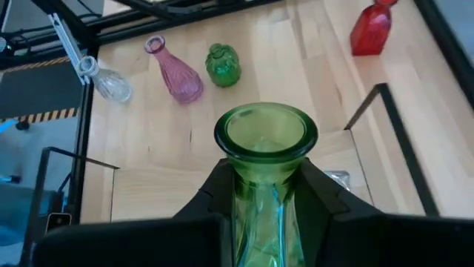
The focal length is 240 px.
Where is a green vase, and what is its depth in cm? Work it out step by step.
Position in the image: (223, 67)
Edges: (218, 44), (227, 86)
Size in the image = √((227 - 218)² + (86 - 44)²) = 43 px
Real size ≈ 8.2 cm
Depth = focal length × real size / size in the image = 240 × 8.2 / 43 = 45.8 cm
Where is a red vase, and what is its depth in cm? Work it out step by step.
Position in the image: (371, 30)
Edges: (356, 22), (389, 31)
Size in the image = √((389 - 356)² + (31 - 22)²) = 34 px
Real size ≈ 5.7 cm
Depth = focal length × real size / size in the image = 240 × 5.7 / 34 = 40.2 cm
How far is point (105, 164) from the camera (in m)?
0.417
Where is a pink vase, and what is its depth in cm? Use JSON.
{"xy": [183, 81], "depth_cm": 45.0}
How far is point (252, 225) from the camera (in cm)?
9.2
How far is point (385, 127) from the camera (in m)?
0.405
